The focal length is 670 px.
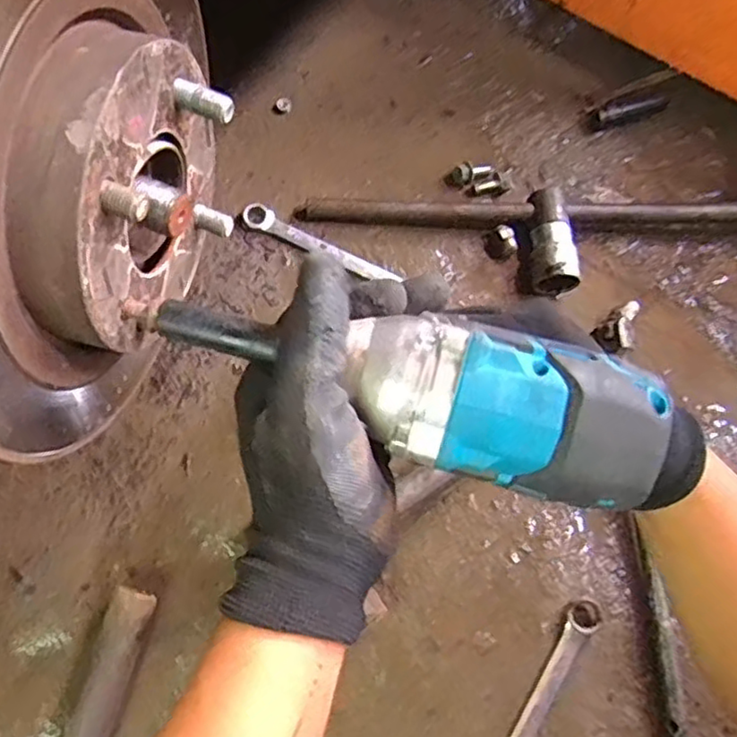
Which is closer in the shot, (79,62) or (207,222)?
(79,62)

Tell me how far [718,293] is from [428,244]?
0.284 m

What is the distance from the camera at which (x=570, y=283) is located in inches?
24.47

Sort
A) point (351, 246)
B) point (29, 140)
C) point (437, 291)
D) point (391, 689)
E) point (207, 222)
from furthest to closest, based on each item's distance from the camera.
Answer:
1. point (351, 246)
2. point (391, 689)
3. point (207, 222)
4. point (437, 291)
5. point (29, 140)

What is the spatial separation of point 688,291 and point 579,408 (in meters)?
0.481

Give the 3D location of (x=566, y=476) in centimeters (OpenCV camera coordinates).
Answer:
(7.3, 4.0, 25.3)

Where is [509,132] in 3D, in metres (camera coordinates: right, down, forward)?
(0.144, -0.244, 0.706)

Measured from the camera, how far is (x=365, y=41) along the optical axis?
2.337 feet

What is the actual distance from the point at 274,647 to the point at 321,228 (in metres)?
0.471

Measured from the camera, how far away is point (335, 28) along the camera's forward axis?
0.718m

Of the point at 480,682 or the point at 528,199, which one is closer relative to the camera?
the point at 480,682

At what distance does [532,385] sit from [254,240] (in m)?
0.438

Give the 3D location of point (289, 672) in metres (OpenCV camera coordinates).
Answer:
(-0.029, 0.109, 0.240)

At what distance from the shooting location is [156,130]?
0.282 meters

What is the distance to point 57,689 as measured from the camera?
20.38 inches

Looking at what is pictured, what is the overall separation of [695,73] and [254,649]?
724 millimetres

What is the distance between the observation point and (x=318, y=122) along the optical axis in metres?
0.687

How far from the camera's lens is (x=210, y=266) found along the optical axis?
62.6 centimetres

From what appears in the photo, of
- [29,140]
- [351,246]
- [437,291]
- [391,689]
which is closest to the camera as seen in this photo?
[29,140]

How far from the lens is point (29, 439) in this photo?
11.14 inches

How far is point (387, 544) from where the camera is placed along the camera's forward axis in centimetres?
27.7

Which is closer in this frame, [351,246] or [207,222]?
[207,222]

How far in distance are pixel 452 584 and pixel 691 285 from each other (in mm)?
368
